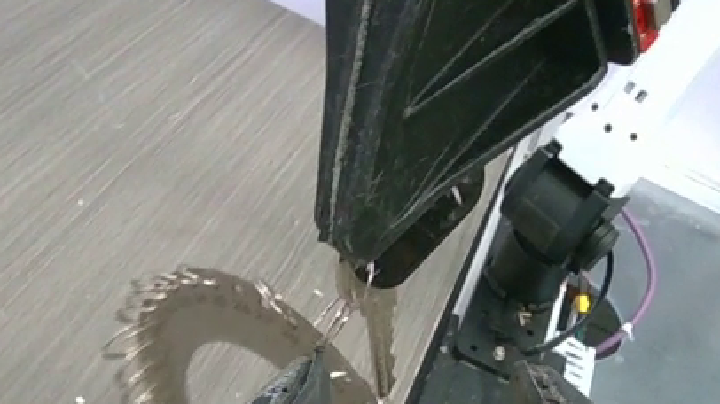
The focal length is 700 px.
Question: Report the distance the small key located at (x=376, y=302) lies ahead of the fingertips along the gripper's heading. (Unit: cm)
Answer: Approx. 3.3 centimetres.

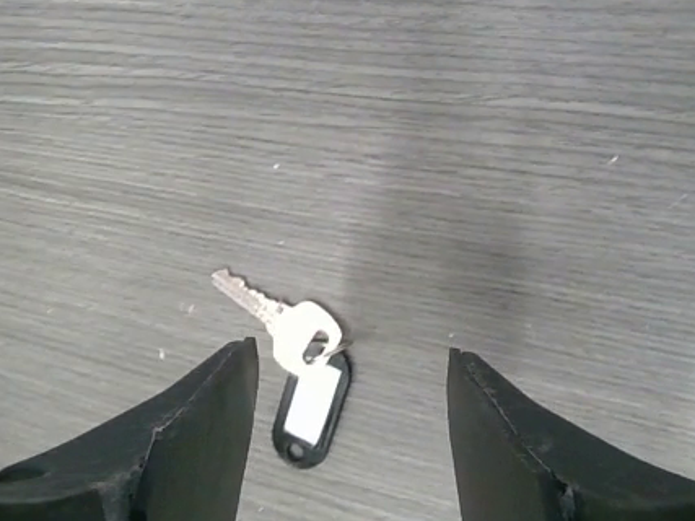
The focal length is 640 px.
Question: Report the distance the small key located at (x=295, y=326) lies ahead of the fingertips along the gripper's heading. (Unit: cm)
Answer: Approx. 4.9 centimetres.

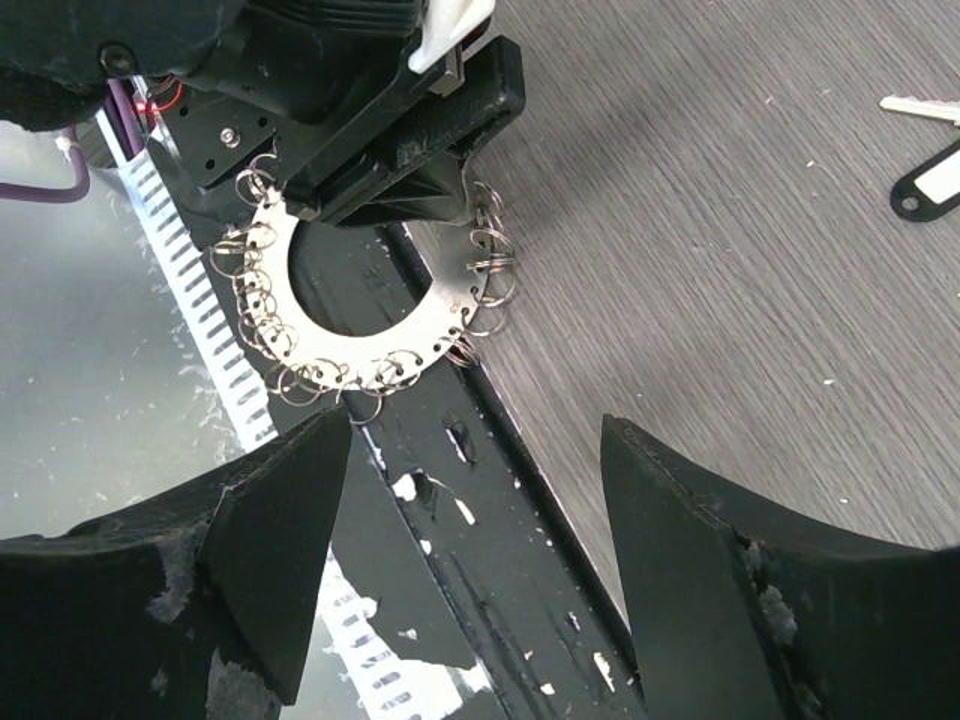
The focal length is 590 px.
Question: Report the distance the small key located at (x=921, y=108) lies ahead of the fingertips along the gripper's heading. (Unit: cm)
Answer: Approx. 15.2 centimetres.

